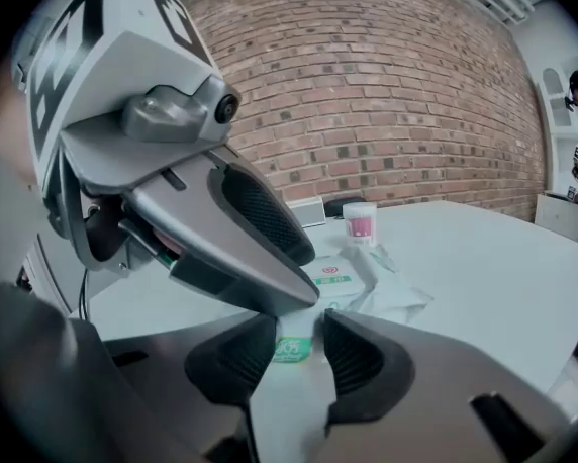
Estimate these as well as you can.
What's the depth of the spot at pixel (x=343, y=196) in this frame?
It's roughly 549 millimeters from the lens.
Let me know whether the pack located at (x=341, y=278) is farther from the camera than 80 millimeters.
Yes.
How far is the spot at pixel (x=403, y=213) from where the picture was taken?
The spot at pixel (x=403, y=213) sits about 394 millimeters away.
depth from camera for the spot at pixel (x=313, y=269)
Estimated at 156 millimeters.
